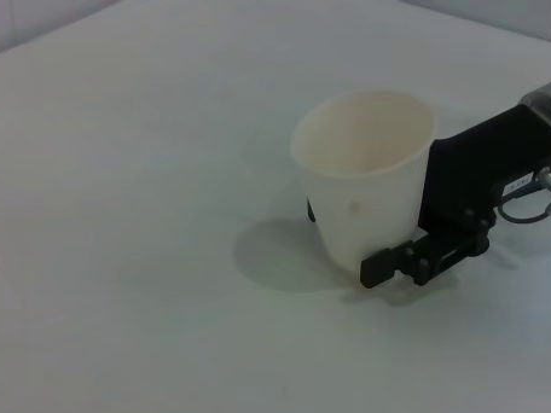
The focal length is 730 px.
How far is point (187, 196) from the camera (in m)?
0.475
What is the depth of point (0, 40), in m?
0.611
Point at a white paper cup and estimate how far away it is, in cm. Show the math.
Position in the image: (360, 147)
Edge pixels: (348, 93), (403, 242)
Span in pixels = sqrt((403 - 348)^2 + (242 - 93)^2) = 159 px
True span: about 8.4 cm
Depth = focal length * true span / span in pixels = 730 * 8.4 / 159 = 38.6 cm
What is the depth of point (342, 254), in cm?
41.3
